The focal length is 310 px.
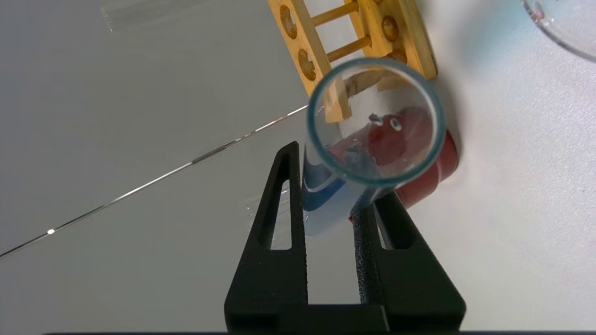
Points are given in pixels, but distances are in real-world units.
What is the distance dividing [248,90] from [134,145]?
154 millimetres

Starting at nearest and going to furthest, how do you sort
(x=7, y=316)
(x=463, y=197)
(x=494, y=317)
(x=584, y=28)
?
(x=584, y=28) < (x=463, y=197) < (x=494, y=317) < (x=7, y=316)

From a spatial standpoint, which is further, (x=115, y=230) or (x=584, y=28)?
(x=115, y=230)

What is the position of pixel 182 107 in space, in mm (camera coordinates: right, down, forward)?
(-142, -74, 384)

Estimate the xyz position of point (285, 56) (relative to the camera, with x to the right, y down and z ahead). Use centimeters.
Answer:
(-1.7, -14.9, 41.9)

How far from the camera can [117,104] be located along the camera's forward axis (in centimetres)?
36.0

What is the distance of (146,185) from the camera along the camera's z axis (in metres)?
0.38

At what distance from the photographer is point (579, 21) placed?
4.71 inches

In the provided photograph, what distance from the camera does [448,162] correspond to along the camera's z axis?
0.835ft

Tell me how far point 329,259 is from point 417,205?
0.597 ft

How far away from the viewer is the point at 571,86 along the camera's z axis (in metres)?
0.16

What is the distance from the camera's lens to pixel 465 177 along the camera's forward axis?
0.866 feet

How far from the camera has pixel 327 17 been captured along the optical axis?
24.6 centimetres

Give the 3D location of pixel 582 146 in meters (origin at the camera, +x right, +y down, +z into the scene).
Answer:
(0.153, -0.011, 0.167)

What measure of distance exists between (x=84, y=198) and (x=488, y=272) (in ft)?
1.45

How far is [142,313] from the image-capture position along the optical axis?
1.321 ft

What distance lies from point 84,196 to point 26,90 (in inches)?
5.05

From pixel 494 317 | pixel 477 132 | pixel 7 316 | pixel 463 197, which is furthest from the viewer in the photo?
pixel 7 316

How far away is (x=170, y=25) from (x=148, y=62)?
52 millimetres

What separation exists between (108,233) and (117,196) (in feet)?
0.15

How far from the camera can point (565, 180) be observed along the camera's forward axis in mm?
185

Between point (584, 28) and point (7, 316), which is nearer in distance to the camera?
point (584, 28)
